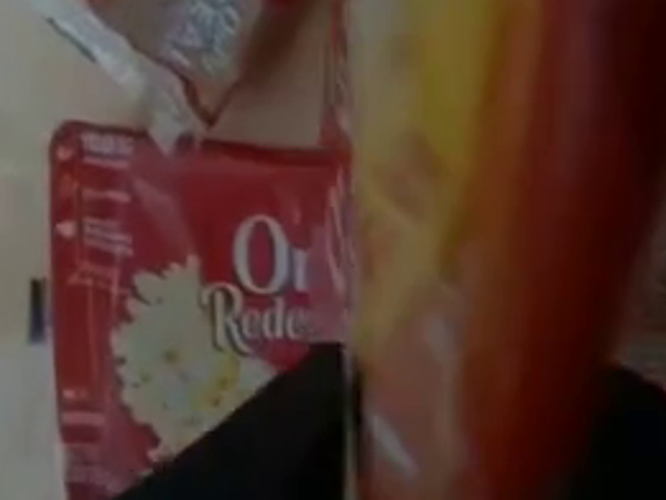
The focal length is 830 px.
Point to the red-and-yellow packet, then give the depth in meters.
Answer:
(470, 161), 0.070 meters

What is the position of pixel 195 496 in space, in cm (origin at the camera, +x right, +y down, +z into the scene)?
(-1.1, 2.0, 6.6)

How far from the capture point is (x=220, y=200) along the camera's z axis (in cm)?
18.1

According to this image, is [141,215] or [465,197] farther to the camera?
[141,215]

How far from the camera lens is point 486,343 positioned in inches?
2.88

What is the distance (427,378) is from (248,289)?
0.108 meters

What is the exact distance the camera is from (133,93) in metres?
0.210

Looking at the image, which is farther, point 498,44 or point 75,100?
point 75,100

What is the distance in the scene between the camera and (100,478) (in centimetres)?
20.9

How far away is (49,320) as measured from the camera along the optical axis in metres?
0.230

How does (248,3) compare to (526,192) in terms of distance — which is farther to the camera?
(248,3)

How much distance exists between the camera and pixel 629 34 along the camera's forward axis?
66mm

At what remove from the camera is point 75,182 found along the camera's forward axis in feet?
0.656

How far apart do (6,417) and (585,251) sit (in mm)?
211

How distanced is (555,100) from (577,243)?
1.2 centimetres

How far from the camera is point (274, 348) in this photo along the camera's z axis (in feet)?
0.588

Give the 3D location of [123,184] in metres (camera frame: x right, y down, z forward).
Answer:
(-0.048, -0.015, 0.193)

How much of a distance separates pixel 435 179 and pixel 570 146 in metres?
0.012
